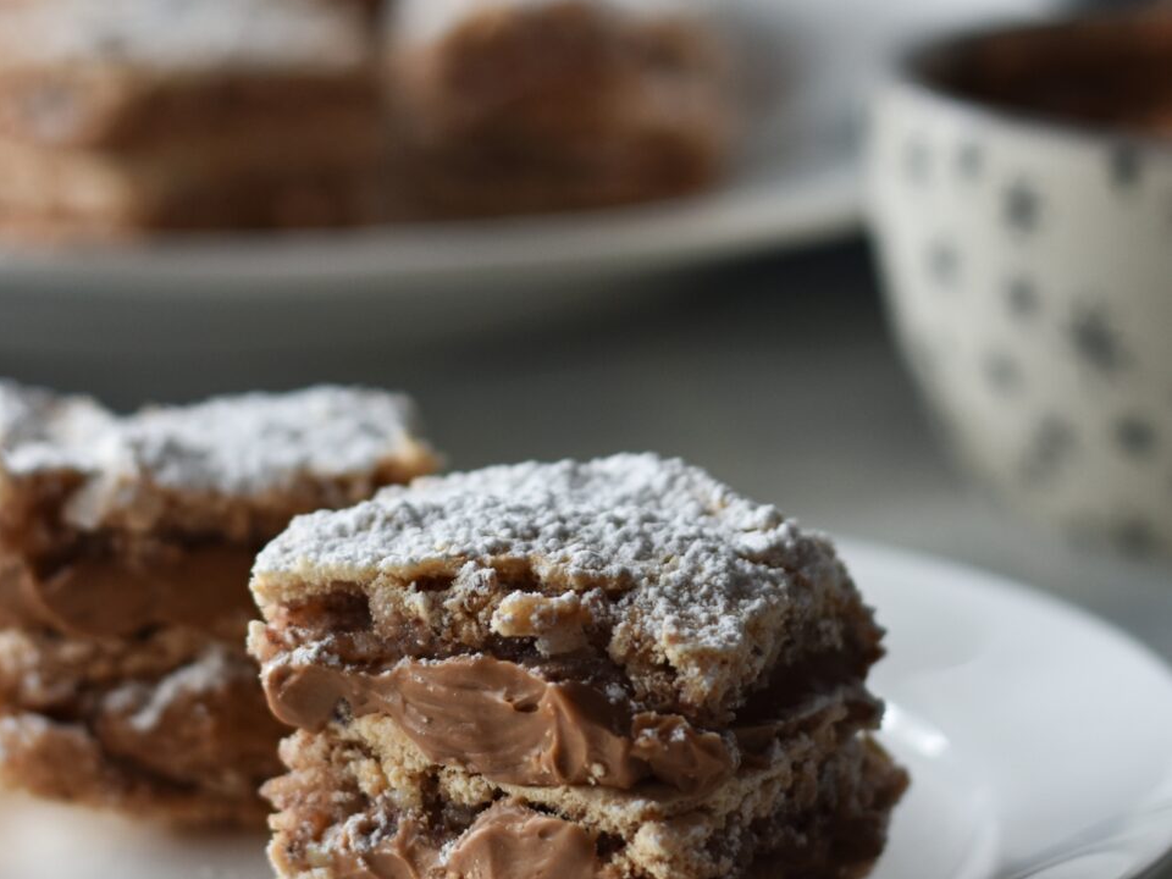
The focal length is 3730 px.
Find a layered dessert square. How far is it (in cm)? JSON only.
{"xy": [569, 730], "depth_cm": 31.3}
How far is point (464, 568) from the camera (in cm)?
31.9
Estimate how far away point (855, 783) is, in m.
0.335
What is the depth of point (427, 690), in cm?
32.1
